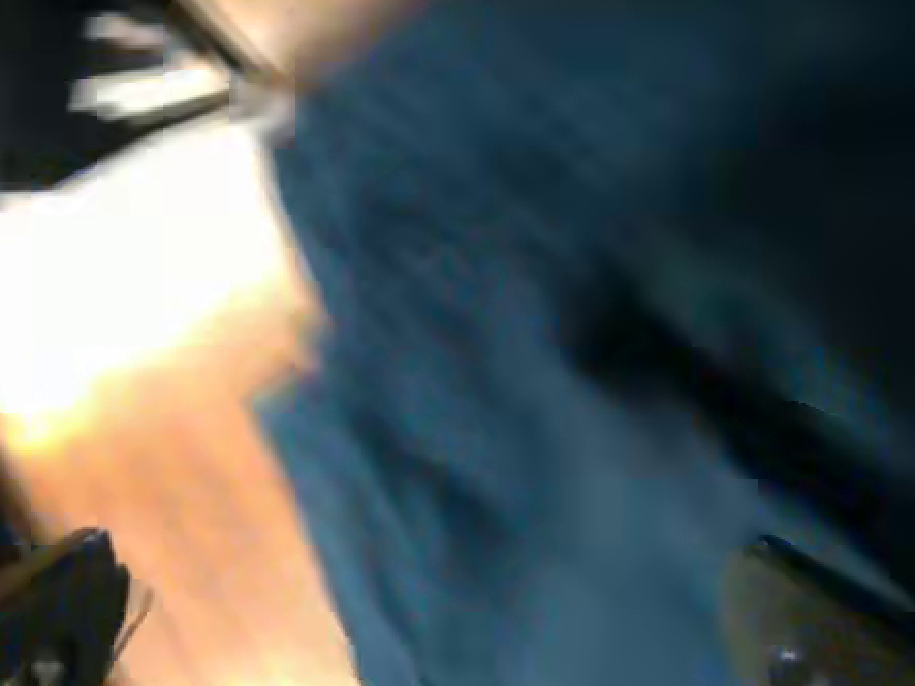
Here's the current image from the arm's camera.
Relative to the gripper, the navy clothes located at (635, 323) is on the right.
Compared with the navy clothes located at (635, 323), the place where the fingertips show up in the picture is lower.
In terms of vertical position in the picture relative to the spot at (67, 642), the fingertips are further up.
